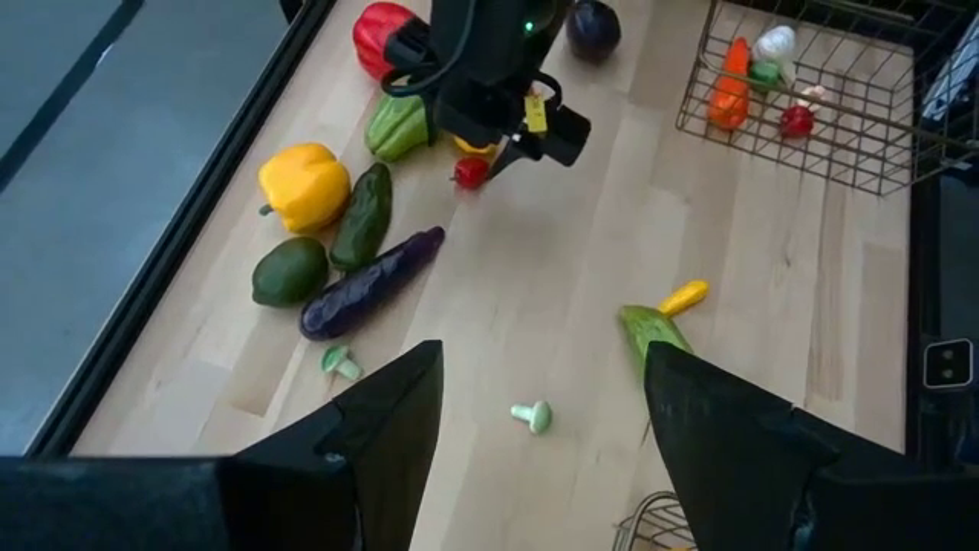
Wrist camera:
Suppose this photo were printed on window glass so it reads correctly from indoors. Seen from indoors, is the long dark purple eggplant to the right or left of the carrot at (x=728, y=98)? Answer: left
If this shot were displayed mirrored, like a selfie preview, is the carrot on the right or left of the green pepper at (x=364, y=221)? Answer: left
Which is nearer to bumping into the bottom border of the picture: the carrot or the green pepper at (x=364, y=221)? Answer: the green pepper
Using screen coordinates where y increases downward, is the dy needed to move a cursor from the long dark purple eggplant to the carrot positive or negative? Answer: negative
